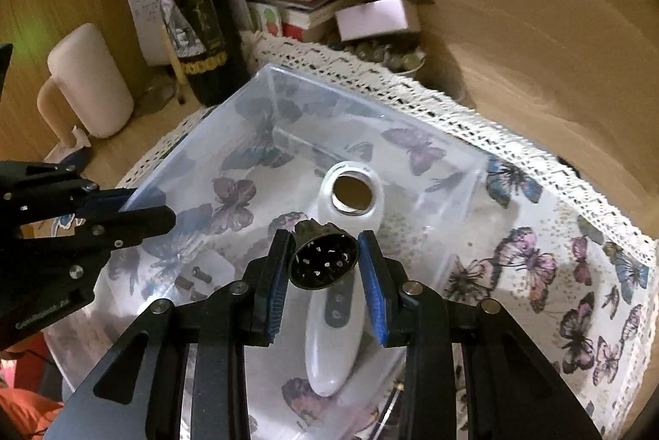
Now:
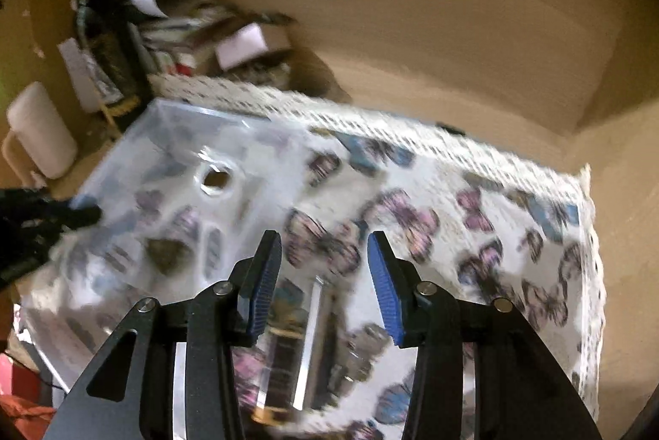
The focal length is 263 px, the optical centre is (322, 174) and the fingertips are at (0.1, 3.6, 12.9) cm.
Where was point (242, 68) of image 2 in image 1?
[368, 44]
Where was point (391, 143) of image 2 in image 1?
[523, 171]
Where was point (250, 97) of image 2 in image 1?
[379, 83]
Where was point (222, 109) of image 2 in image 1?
[342, 89]
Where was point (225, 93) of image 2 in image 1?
[346, 70]
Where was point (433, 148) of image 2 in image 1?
[557, 184]
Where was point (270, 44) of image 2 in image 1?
[408, 21]
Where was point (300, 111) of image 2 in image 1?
[437, 114]
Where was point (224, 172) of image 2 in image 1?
[363, 181]
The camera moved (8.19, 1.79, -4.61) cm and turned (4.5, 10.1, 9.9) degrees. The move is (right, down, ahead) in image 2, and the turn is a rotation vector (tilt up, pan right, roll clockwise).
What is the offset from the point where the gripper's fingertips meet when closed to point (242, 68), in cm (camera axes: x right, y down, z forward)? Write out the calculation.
In image 1: (368, 44)
Lens distortion: too large to triangulate
Estimated depth ~ 30.2 cm
Right of the camera ~ -10.1 cm
Down from the camera ~ -13.4 cm
From the fingertips = (right, down, depth) - fingertips = (-10.1, -13.4, 30.2) - (0.1, 3.6, 12.9) = (-10.2, -17.0, 17.3) cm
Between the fingers? no
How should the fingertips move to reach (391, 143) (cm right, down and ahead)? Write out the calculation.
In image 1: (523, 171)
Lens distortion: too large to triangulate
Estimated depth ~ 28.2 cm
Right of the camera ~ 7.6 cm
Down from the camera ~ -3.4 cm
From the fingertips = (right, down, depth) - fingertips = (7.6, -3.4, 28.2) - (0.1, 3.6, 12.9) = (7.5, -7.0, 15.3) cm
Between the fingers? no
